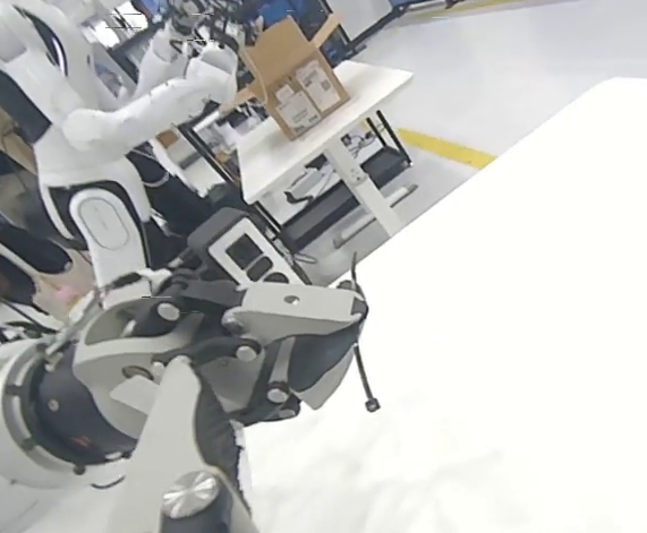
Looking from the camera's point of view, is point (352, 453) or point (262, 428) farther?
point (262, 428)

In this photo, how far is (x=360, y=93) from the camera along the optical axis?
1.579 metres

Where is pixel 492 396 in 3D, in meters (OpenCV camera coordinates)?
(0.121, 0.092, 0.339)

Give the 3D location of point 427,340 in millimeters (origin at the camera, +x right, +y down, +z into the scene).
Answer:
(94, 64, 435)

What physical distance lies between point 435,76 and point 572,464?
132.22 inches

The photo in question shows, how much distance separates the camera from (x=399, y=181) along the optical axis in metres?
2.490

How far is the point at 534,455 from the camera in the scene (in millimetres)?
281

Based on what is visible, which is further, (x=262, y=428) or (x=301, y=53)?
(x=301, y=53)

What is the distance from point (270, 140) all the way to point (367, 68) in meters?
0.400

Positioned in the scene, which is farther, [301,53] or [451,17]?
[451,17]

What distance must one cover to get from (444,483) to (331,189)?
231.2cm

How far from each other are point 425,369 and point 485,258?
130 millimetres

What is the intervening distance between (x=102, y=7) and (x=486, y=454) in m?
5.565

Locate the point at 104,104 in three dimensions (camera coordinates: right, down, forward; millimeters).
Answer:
(-538, -416, 1656)

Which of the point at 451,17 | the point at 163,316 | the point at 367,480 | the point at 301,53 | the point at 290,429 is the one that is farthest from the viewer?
the point at 451,17

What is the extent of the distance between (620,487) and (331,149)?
138.5cm

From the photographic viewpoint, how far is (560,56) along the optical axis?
2327 mm

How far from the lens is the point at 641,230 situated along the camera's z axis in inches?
14.13

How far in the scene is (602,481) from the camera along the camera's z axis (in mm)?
240

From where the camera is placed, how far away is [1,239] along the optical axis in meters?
2.674

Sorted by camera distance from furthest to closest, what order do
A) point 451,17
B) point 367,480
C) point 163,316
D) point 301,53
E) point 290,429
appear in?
1. point 451,17
2. point 301,53
3. point 290,429
4. point 367,480
5. point 163,316

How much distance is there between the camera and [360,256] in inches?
86.88

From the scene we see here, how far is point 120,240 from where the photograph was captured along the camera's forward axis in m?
1.758
